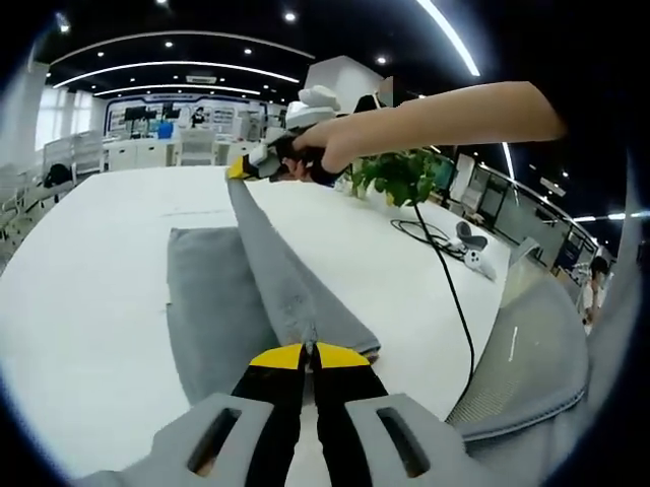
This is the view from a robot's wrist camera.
The point at (179, 97) appears at a camera distance of 377.2 centimeters.
The point at (452, 129) has a depth from the camera of 15.3 centimeters.
The range offset of the point at (493, 194) beyond the point at (306, 174) is 391.5 centimeters.
The distance from the camera to the point at (368, 206) is 85.7 centimeters.
The distance of the point at (347, 84) from the point at (452, 129) is about 357.3 centimeters.
In this photo, of the point at (402, 343) and the point at (347, 84), the more distant one is the point at (347, 84).
